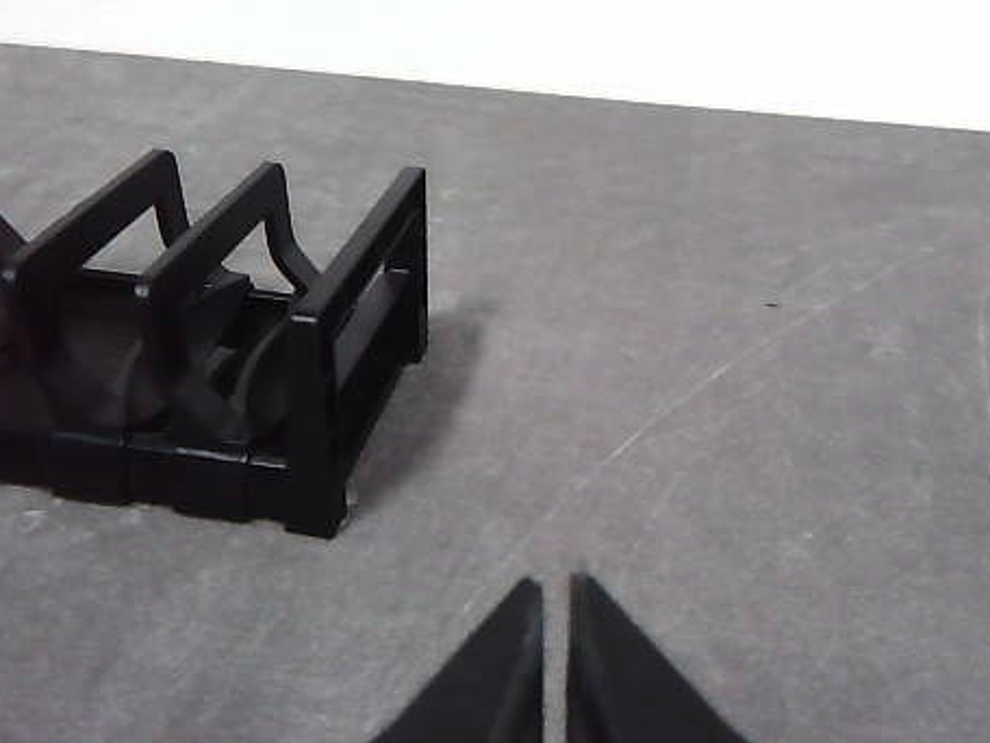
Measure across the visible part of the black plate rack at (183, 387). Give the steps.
Physical size: about 12.0 cm
Edge pixels: (107, 500), (139, 161)
Apparent size = sqrt((139 - 107)^2 + (500 - 161)^2) = 341 px
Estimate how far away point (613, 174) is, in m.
0.58
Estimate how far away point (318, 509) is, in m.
0.30
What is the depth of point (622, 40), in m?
0.67
